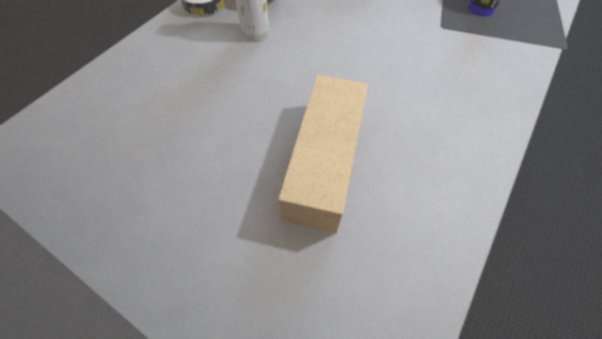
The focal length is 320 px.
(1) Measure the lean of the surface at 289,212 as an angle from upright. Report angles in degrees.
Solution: approx. 0 degrees
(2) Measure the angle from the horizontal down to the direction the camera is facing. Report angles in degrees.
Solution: approx. 60 degrees
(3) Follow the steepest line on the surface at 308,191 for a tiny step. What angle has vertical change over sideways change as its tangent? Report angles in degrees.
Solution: approx. 0 degrees
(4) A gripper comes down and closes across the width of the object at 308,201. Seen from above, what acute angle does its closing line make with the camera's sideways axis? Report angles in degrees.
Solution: approx. 13 degrees
